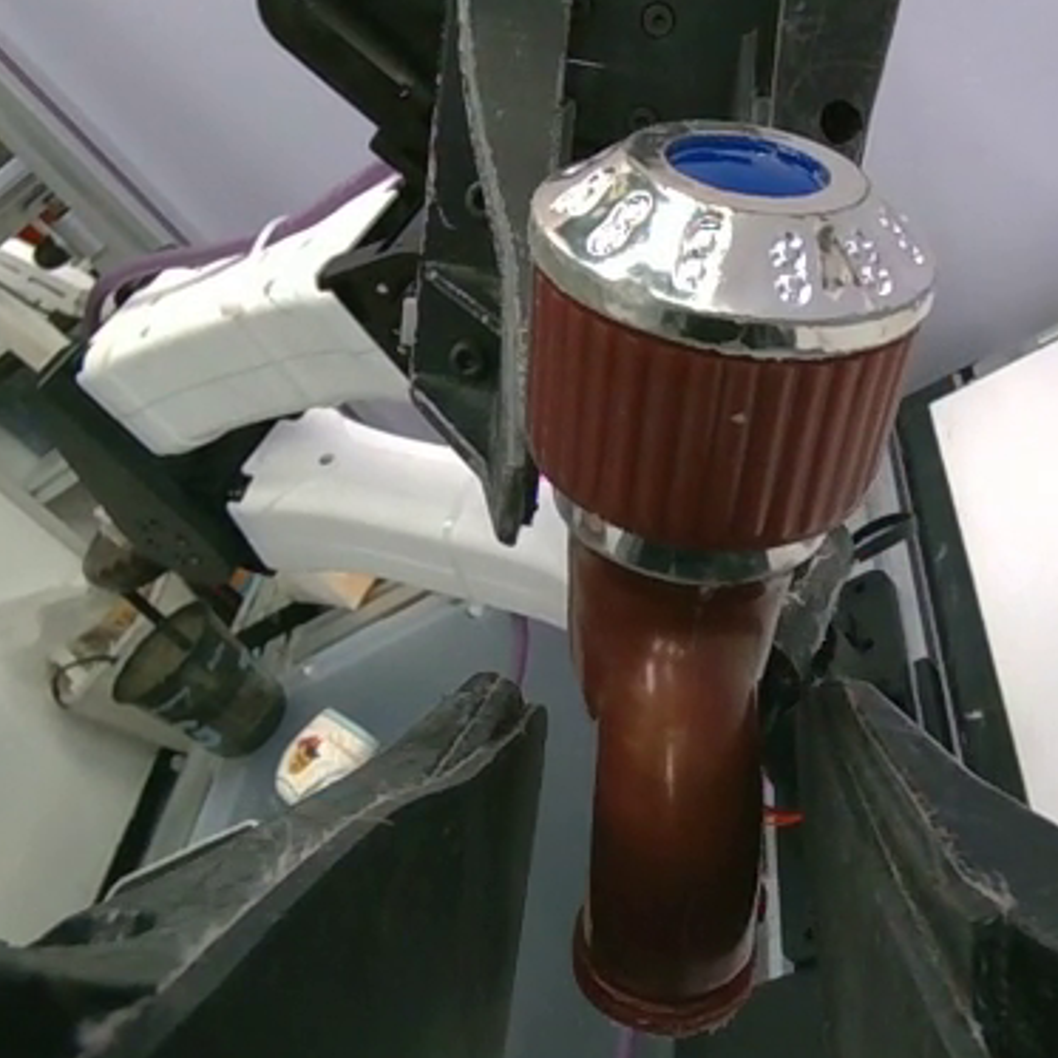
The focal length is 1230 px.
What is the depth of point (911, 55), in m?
0.63
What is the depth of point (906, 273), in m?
0.11
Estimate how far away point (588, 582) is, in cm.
12.7
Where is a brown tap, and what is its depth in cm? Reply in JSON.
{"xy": [736, 279], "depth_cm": 10.4}
